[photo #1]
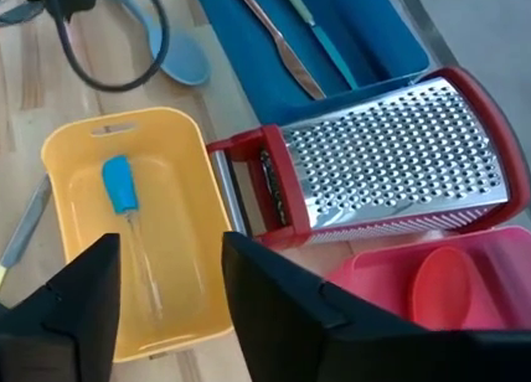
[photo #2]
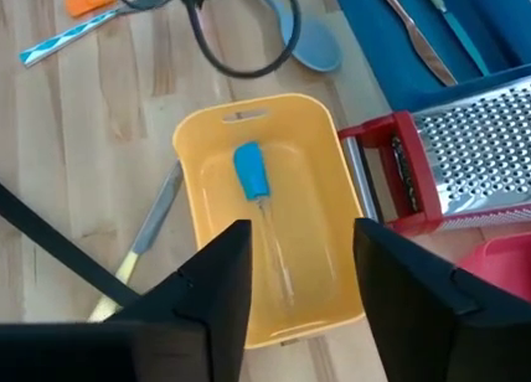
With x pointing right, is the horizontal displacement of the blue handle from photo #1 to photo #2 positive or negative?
positive
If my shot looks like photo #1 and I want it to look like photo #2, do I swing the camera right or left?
left
